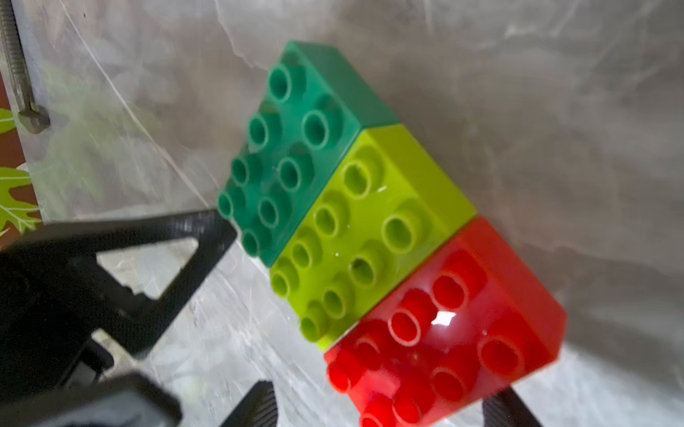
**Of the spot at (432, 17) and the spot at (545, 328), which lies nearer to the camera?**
It's the spot at (545, 328).

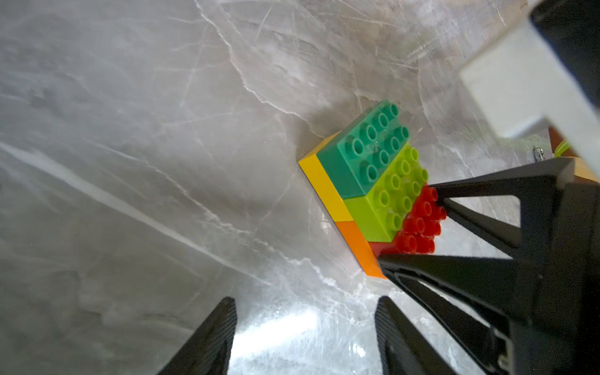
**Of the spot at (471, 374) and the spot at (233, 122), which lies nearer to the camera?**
It's the spot at (233, 122).

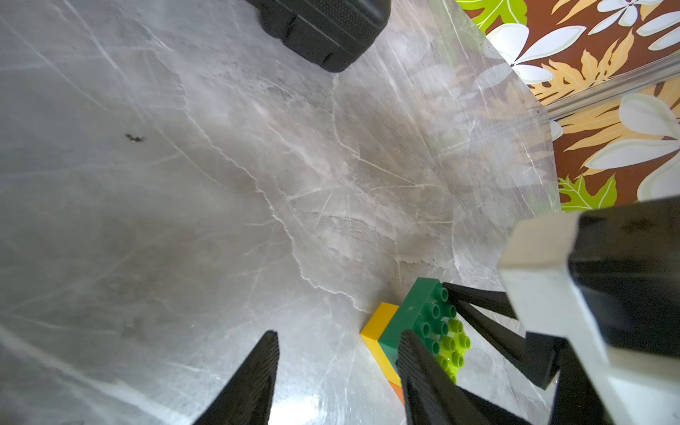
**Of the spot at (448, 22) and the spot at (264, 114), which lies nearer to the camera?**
It's the spot at (264, 114).

